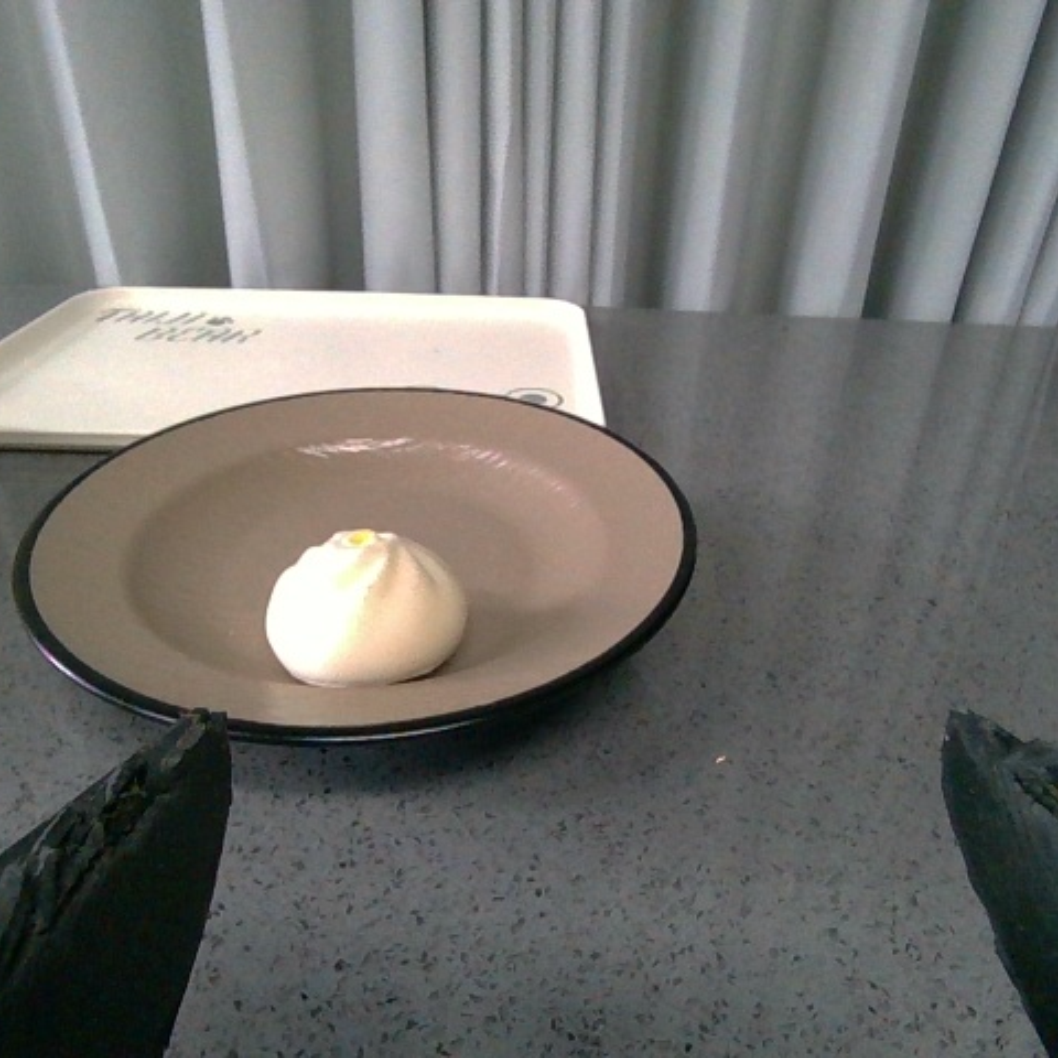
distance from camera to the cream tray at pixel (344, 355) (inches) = 23.7
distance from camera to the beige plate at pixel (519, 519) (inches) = 14.0
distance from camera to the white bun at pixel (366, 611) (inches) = 9.3
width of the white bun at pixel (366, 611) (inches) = 2.2
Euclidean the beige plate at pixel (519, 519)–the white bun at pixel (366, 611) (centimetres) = 12.8
